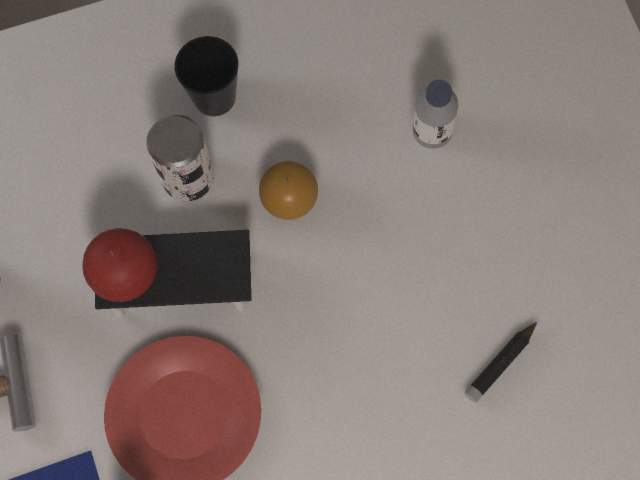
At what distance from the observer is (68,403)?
1369 mm

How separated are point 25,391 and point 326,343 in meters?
0.36

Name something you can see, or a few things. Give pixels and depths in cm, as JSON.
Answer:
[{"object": "can", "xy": [180, 157], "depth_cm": 133.1}, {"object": "bottle", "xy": [435, 115], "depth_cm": 137.6}]

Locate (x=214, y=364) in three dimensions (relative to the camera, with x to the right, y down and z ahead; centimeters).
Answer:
(-12.4, 14.7, 136.8)

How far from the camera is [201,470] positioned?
1.33m

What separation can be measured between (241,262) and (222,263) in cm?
2.2

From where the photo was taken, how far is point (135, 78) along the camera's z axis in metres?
1.50

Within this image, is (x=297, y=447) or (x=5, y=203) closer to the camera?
(x=297, y=447)

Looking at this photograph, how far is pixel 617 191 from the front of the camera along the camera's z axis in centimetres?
143.5

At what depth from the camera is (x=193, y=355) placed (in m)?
1.37

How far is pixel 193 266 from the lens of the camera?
1.35m

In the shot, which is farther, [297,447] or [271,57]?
[271,57]

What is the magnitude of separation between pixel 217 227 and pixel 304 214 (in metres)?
0.11

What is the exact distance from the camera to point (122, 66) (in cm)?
150.5

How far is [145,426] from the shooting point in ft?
4.44

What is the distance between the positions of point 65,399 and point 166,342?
5.37 inches

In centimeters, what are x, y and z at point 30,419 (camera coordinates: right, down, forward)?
(-33.5, 20.8, 134.3)
